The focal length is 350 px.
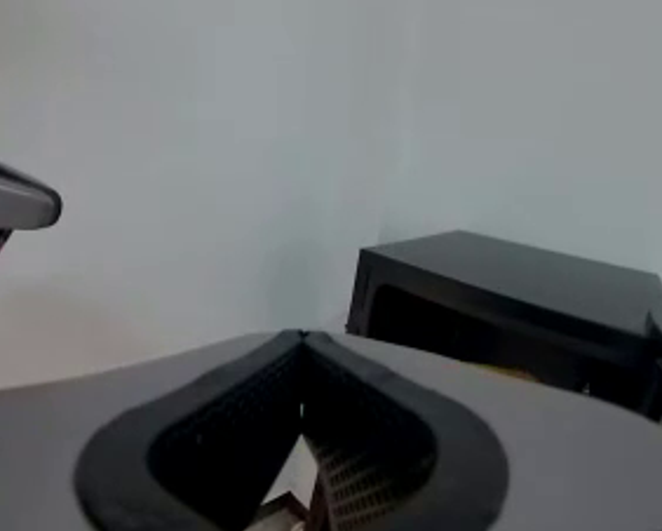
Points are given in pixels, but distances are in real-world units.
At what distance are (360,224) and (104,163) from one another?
22.59 inches

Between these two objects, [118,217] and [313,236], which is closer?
[118,217]

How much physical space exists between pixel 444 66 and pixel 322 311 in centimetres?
67.5

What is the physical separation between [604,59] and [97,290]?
3.251 ft

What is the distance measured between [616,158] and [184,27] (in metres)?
0.804

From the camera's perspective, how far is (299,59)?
2.220 ft

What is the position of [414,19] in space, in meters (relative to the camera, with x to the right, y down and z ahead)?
(0.208, -0.564, 0.691)

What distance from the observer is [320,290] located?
935 millimetres

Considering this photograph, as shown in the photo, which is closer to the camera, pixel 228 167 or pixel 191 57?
pixel 191 57

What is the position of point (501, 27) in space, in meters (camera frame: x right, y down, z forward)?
(0.366, -0.470, 0.585)

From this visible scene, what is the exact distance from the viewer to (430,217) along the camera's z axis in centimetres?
77.5

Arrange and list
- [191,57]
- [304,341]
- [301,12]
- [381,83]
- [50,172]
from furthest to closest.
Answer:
1. [381,83]
2. [301,12]
3. [191,57]
4. [50,172]
5. [304,341]

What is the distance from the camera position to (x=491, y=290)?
1.234 ft

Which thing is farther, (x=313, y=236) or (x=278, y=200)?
(x=313, y=236)

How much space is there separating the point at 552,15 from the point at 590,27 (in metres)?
0.079

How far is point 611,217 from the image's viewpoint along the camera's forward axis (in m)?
0.538

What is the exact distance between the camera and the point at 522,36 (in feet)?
1.849

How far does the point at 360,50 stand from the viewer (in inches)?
30.79

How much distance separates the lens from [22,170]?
0.415 metres

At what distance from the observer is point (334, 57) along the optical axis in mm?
738

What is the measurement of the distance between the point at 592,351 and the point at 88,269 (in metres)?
0.699

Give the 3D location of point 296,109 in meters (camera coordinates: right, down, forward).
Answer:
(-0.073, -0.337, 0.716)

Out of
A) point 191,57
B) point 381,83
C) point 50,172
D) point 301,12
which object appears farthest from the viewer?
point 381,83
